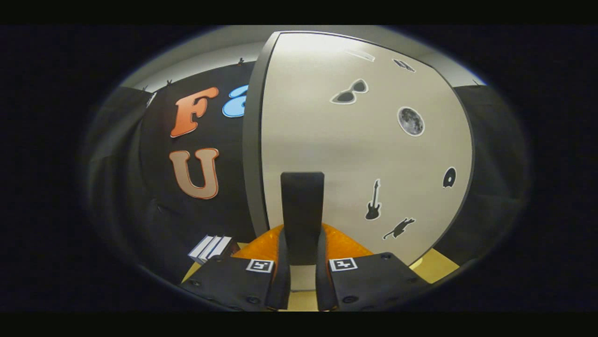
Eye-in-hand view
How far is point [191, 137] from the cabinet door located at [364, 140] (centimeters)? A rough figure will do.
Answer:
Roughly 73 cm in a straight line.
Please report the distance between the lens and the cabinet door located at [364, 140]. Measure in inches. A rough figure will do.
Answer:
About 6 in.
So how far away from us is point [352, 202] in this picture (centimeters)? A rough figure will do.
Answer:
16 cm or so.
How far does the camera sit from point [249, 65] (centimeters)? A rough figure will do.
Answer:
About 59 cm.
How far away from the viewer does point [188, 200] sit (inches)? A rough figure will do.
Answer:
Point [188, 200] sits about 24 in away.
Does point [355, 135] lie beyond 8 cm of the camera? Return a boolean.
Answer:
True
